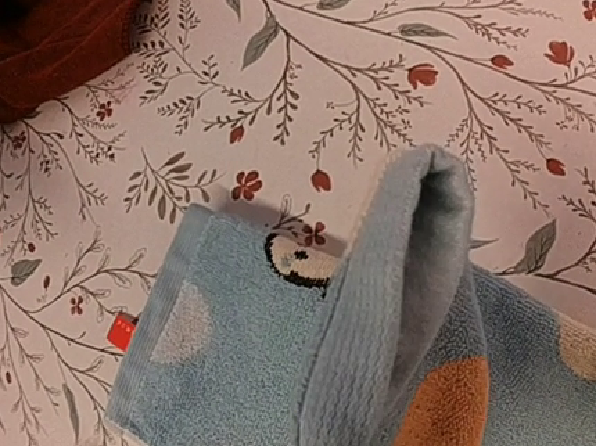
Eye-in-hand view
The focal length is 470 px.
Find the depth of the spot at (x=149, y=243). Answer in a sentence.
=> The spot at (x=149, y=243) sits about 0.248 metres away.
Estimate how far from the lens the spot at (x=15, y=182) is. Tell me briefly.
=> About 0.304 metres.
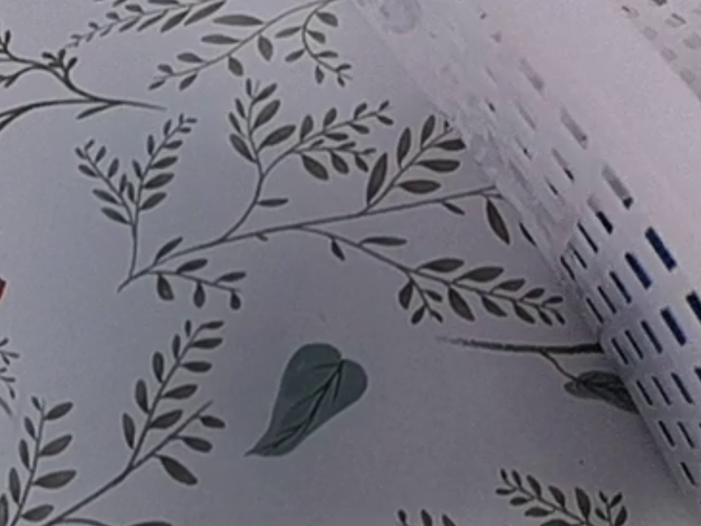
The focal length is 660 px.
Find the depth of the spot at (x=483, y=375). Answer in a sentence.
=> The spot at (x=483, y=375) sits about 0.154 metres away.
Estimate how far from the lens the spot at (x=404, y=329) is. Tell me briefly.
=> About 0.157 metres.
